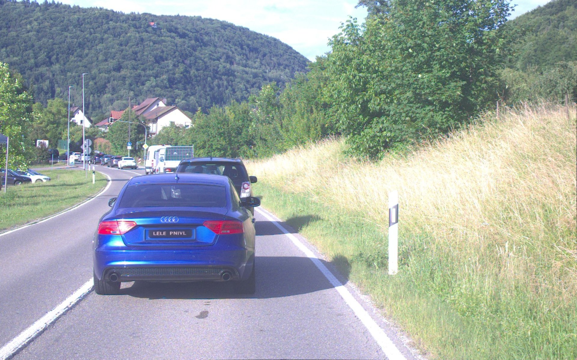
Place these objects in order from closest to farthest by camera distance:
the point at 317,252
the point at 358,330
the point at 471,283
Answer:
the point at 358,330 → the point at 471,283 → the point at 317,252

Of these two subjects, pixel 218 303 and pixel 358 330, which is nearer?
pixel 358 330

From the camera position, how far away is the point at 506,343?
7.95 meters

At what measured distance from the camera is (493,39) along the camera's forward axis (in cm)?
3362

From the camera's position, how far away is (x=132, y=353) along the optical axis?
822 centimetres

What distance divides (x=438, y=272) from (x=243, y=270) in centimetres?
236

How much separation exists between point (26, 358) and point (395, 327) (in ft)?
11.5

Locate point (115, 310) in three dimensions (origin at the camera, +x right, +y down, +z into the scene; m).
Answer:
(-1.76, 1.37, 10.60)

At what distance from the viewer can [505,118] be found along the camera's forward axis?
1144 inches

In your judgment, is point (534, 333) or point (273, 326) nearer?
point (534, 333)

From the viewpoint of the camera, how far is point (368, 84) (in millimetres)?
41125

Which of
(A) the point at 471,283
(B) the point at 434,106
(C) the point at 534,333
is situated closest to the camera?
(C) the point at 534,333

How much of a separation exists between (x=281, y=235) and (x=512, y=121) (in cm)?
1140

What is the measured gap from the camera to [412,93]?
116 ft

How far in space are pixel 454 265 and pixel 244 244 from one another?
2766 mm

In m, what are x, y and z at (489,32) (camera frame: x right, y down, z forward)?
(6.68, -4.70, 33.93)

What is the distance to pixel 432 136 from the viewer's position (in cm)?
3517

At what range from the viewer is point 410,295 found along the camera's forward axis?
11.2 metres

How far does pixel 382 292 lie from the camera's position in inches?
468

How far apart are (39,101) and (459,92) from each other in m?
39.1

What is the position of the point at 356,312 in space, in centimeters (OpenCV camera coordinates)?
(71, 138, 1051)

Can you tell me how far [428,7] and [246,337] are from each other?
27.4m
